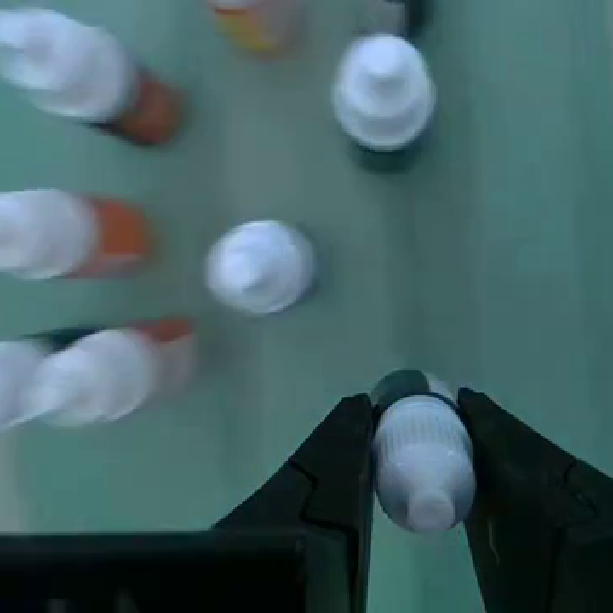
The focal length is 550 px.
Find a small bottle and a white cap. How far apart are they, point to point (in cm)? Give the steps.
Small bottle: at (62, 58), depth ≈ 9.6 cm
White cap: at (382, 91), depth ≈ 9.3 cm
Gap across the image ≈ 5.7 cm
Depth gap = 9.6 − 9.3 = 0.3 cm
Total distance = √(gap across the image² + depth gap²) = √(5.7² + 0.3²) = 5.7 cm
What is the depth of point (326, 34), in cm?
13.2
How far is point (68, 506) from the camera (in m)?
0.148
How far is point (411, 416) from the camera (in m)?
0.086
